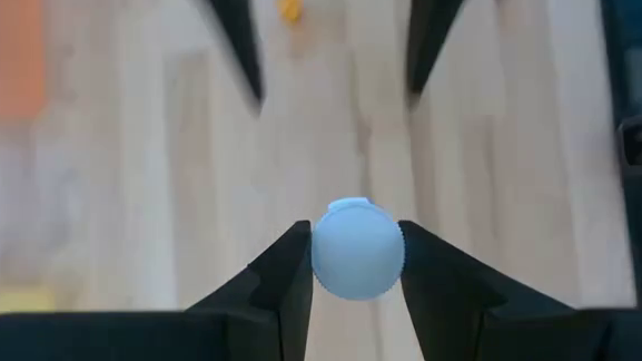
1. Pixel (303, 295) vs pixel (367, 323), which is nearer the lens? Tell me briefly.
pixel (303, 295)
2. Pixel (243, 29) vs pixel (491, 202), which is nearer the lens? Tell me briefly.
pixel (243, 29)
3. From where this photo was taken, how far away is pixel (604, 98) (m)? Tell me briefly.
It's about 0.323 m away.
4. Give the depth of pixel (314, 76) relative to the camera. Give it in m. Tell me briefly.
Somewhere near 0.346 m.
5. Camera-to-pixel (582, 224) range (m)? Tell me briefly.
0.319 m or so.
6. What is the distance between pixel (243, 29) and pixel (303, 295), measured point to point (m)? Tell me briefly.
Close to 0.109 m.
7. Distance from pixel (491, 202) to pixel (604, 98) (m)? Tell me briefly.
They're about 0.141 m apart.
